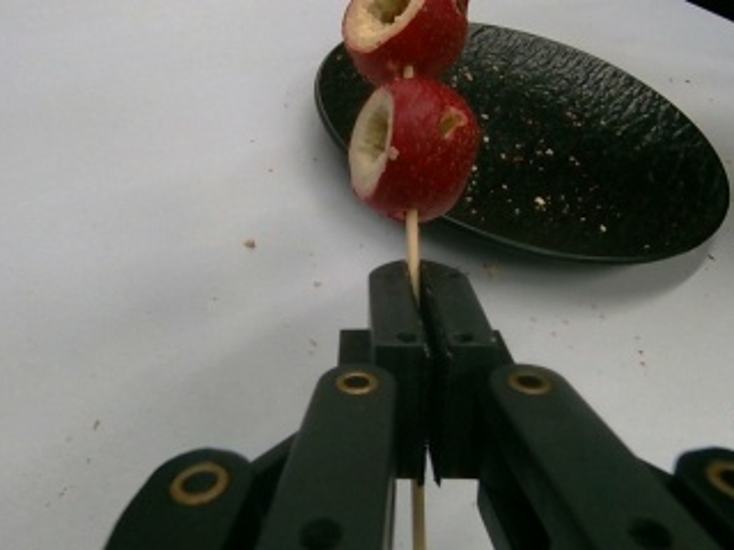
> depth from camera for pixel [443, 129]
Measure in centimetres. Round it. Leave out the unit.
9
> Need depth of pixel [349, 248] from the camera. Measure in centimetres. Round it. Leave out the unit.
20
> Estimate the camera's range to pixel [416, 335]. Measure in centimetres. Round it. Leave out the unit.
8
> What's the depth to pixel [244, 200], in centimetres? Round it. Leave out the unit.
21
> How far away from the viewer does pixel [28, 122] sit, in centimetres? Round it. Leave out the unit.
22
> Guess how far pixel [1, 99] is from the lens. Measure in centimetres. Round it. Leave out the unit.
23
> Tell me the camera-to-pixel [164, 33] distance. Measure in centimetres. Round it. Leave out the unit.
30
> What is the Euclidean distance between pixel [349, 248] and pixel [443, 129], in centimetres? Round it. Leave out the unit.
12
